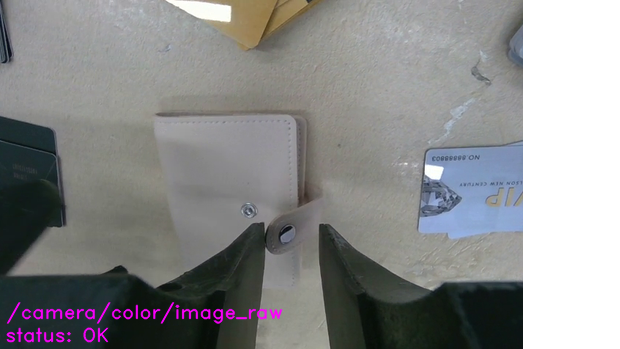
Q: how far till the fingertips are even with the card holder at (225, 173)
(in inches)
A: 1.3 inches
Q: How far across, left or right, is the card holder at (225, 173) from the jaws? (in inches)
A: left 1.4 inches
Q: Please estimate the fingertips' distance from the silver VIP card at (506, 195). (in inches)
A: 5.0 inches
